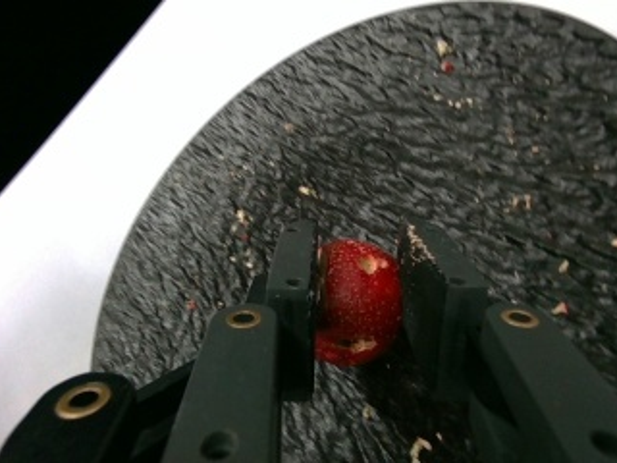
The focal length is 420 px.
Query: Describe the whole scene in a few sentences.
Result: Two dark gripper fingers with brass-coloured rings hold a small, shiny red object with pale specks. Beneath them is a round, dark, textured surface scattered with small crumbs. A white surface lies around its edge, and the top left corner is black.
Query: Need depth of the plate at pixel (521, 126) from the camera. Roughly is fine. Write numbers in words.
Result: Twelve centimetres.
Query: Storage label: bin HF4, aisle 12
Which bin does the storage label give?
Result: The label gives bin HF4.
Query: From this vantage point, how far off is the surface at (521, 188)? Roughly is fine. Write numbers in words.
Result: Eleven centimetres.
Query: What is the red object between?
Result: The two gripper fingers.
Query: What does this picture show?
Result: A robot gripper is holding a small red, speckled object over a round, dark, textured surface with crumbs on it.
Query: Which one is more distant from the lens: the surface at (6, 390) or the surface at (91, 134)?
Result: The surface at (91, 134).
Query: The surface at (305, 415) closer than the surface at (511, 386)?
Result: No.
